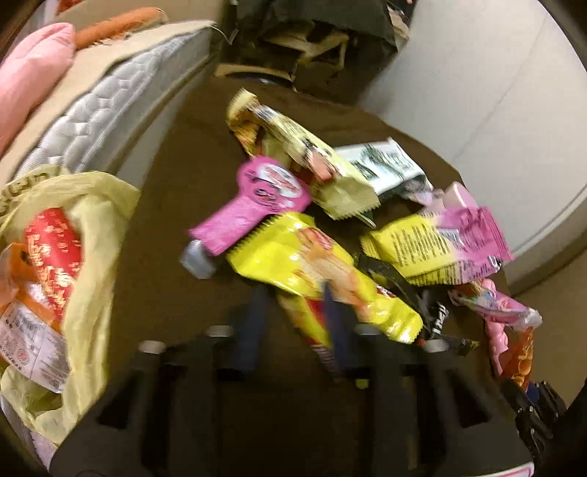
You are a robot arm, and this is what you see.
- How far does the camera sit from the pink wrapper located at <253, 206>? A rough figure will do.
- 0.14 m
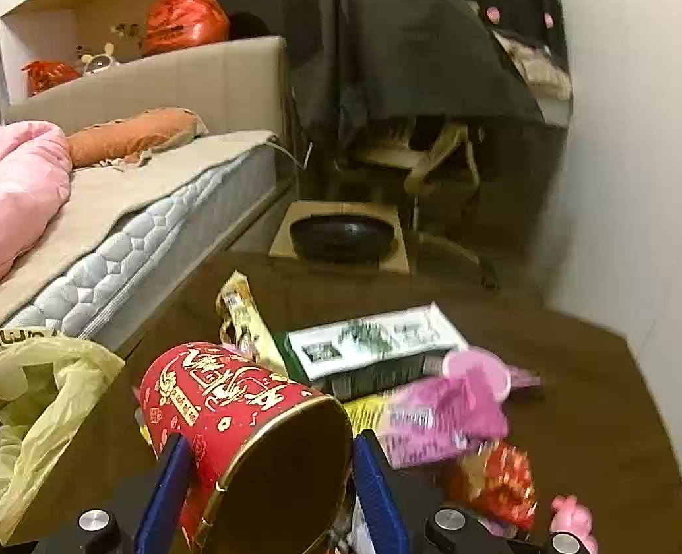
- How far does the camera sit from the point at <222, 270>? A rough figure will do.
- 0.45 m
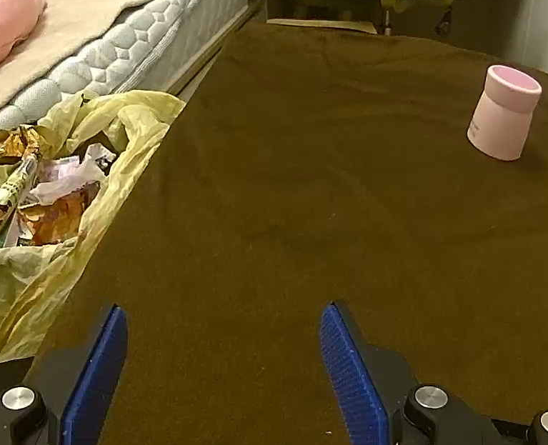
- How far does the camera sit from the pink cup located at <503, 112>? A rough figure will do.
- 0.32 m
